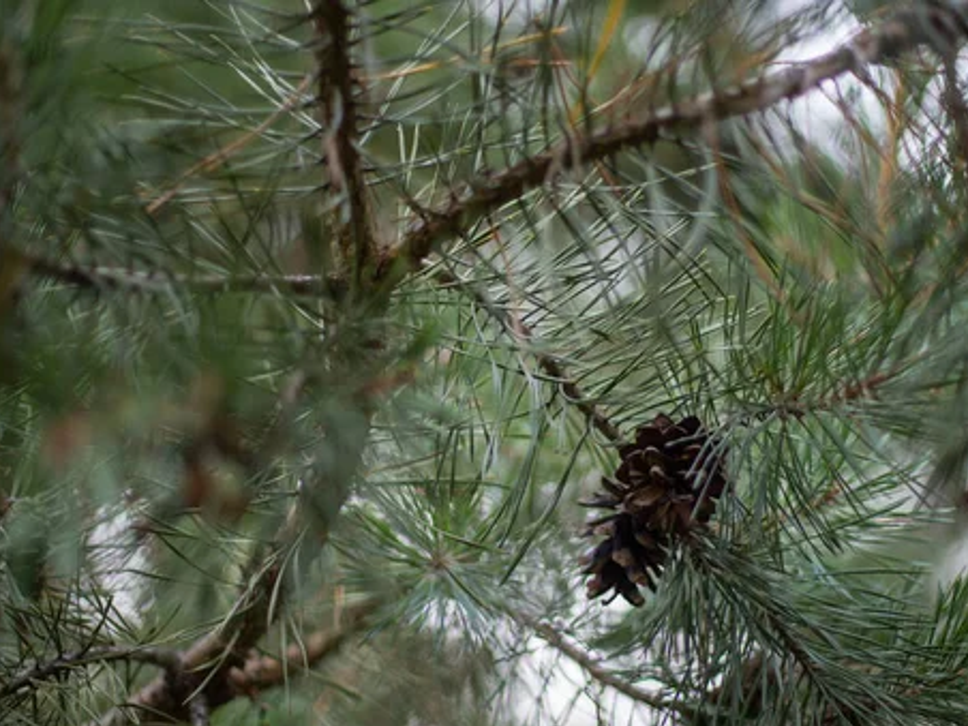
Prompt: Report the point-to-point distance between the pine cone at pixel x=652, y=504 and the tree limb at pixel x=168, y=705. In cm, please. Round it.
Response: They're about 19 cm apart.

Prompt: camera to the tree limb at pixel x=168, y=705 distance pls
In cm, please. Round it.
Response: Roughly 59 cm from the viewpoint.

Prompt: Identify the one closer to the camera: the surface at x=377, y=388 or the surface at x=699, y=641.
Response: The closer one is the surface at x=377, y=388.

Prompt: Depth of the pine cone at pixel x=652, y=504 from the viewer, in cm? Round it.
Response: It's roughly 52 cm from the lens.

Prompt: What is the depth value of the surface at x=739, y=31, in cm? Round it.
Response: I'd say 42 cm.

